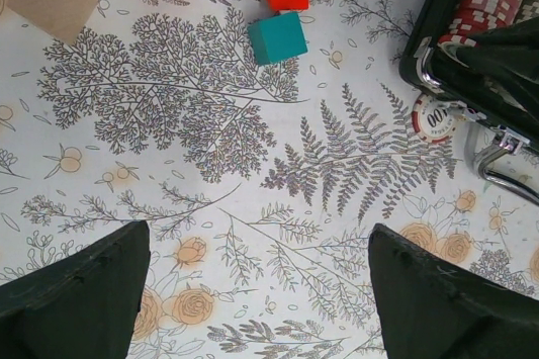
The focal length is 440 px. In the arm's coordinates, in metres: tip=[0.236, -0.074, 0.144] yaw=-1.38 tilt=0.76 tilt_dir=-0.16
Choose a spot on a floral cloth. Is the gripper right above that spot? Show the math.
Floral cloth: at (19, 141)
Spot straight below the gripper: (192, 170)
Gap right in the picture ≈ -0.097 m
Gap up in the picture ≈ 0.022 m
Picture right, in the arm's axes = (cos(yaw), sin(yaw)) = (cos(-1.38), sin(-1.38)) = (0.190, -0.982)
Picture up, in the arm's axes = (-sin(yaw), cos(yaw)) = (0.982, 0.190)
Move = gap right * picture right + gap up * picture up = -0.097 * (0.190, -0.982) + 0.022 * (0.982, 0.190) = (0.003, 0.099) m
New position = tip + move = (0.236, -0.074) + (0.003, 0.099) = (0.239, 0.025) m
Length of the move = sqrt(0.003^2 + 0.099^2) = 0.099 m
Lined up (within 0.02 m)? 0.099 >= 0.02, so no
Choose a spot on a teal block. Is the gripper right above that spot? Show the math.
Teal block: at (276, 34)
Spot straight below the gripper: (192, 170)
Gap right in the picture ≈ 0.046 m
Gap up in the picture ≈ 0.082 m
Picture right, in the arm's axes = (cos(yaw), sin(yaw)) = (cos(-1.38), sin(-1.38)) = (0.190, -0.982)
Picture up, in the arm's axes = (-sin(yaw), cos(yaw)) = (0.982, 0.190)
Move = gap right * picture right + gap up * picture up = 0.046 * (0.190, -0.982) + 0.082 * (0.982, 0.190) = (0.089, -0.030) m
New position = tip + move = (0.236, -0.074) + (0.089, -0.030) = (0.325, -0.104) m
Length of the move = sqrt(0.089^2 + (-0.030)^2) = 0.094 m
Lined up (within 0.02 m)? 0.094 >= 0.02, so no
